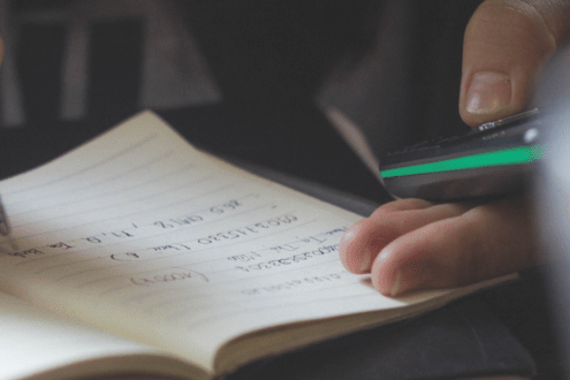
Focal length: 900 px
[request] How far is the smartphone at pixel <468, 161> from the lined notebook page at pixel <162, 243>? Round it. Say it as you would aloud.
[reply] eleven centimetres
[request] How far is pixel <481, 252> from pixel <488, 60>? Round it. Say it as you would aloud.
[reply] eight centimetres
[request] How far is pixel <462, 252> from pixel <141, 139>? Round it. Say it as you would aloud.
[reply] seventeen centimetres
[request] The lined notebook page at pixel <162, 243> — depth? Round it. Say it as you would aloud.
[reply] thirty-one centimetres
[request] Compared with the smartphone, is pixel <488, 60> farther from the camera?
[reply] yes
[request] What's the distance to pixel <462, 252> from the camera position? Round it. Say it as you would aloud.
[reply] twenty-eight centimetres
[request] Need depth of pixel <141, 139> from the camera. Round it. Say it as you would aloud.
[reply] forty centimetres
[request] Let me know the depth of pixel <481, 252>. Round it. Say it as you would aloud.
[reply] twenty-eight centimetres
